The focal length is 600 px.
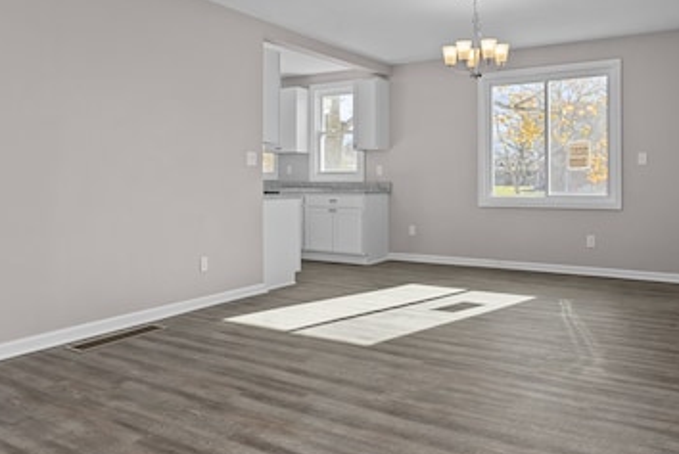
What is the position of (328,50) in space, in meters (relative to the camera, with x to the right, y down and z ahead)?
(-0.11, -1.95, 6.56)

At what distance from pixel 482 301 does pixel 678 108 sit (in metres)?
2.91

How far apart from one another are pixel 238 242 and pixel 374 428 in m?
3.08

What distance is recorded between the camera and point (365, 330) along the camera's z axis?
4.21 meters

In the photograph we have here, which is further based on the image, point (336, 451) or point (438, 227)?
point (438, 227)

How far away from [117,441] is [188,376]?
0.80 meters

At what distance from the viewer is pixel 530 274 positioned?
6436mm

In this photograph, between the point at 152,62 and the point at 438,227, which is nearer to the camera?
the point at 152,62

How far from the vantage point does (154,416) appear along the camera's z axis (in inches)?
108

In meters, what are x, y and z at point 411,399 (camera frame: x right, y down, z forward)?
(0.34, 0.80, 2.88)

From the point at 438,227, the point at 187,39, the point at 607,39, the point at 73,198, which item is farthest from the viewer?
the point at 438,227

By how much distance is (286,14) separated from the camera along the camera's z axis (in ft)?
17.6

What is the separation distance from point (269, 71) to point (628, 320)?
3.83m

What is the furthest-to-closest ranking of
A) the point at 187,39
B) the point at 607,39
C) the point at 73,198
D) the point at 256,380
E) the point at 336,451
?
1. the point at 607,39
2. the point at 187,39
3. the point at 73,198
4. the point at 256,380
5. the point at 336,451

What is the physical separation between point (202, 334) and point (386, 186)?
160 inches

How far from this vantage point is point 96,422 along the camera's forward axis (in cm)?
270

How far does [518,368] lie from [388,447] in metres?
1.21

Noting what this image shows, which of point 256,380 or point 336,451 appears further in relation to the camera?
point 256,380

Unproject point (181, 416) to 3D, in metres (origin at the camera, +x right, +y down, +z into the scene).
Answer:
(-0.68, 0.82, 2.74)

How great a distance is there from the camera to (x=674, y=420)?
2.53 metres

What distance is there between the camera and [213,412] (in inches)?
109

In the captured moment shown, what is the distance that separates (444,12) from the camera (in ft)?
17.3

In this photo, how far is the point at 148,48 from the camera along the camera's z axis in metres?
4.49
